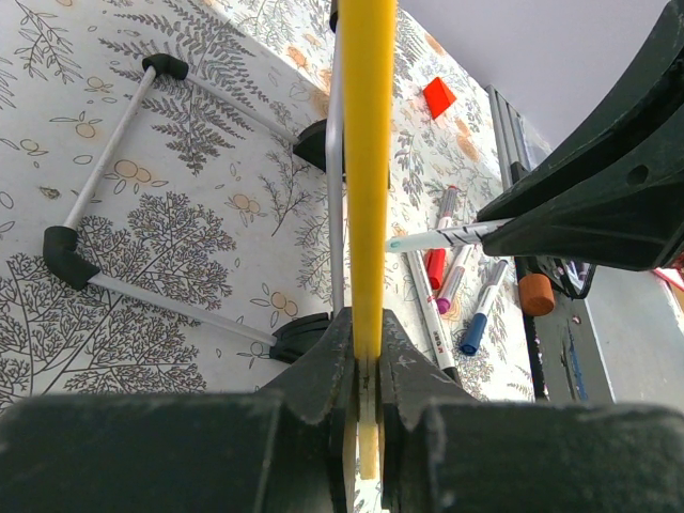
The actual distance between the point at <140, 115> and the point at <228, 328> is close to 12.3 centimetres.
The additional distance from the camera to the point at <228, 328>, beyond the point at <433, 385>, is 13.1 centimetres.
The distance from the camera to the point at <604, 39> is 68.3 centimetres.
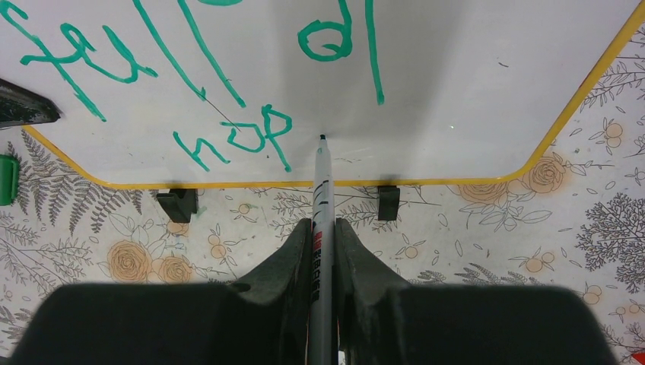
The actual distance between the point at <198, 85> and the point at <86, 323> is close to 14.7 centimetres.
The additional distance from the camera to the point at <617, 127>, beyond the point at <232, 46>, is 8.1 centimetres.
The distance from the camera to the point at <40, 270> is 28.3 centimetres.
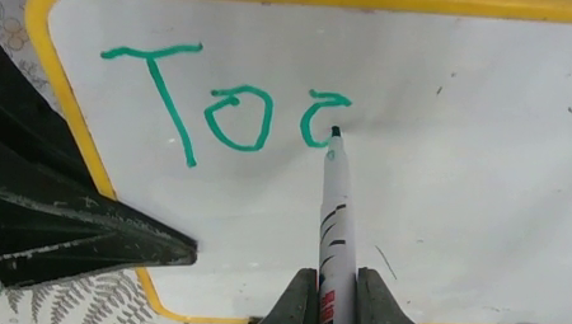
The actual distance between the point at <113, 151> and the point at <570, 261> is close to 20.3 centimetres.
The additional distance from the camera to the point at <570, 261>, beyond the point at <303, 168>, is 3.6 centimetres.
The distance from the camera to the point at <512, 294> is 26.8 centimetres.
